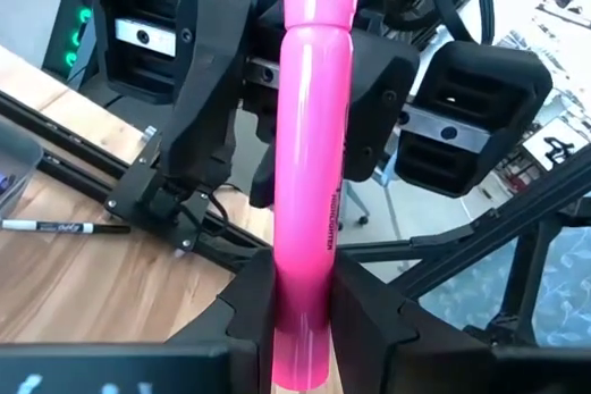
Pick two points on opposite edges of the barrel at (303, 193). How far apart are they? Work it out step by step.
Actual size ≈ 1.7 cm
Opposite edges: (275, 192), (339, 196)
Size in pixels = √((339 - 275)² + (196 - 192)²) = 64 px
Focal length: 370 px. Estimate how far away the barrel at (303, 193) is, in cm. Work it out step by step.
Distance from the camera = focal length · actual size / size in pixels = 370 · 1.7 / 64 = 9.8 cm
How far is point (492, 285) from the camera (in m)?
2.241
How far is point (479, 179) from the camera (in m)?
0.157
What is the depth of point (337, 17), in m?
0.086
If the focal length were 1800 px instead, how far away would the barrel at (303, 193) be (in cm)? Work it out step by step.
Distance from the camera = focal length · actual size / size in pixels = 1800 · 1.7 / 64 = 47.8 cm
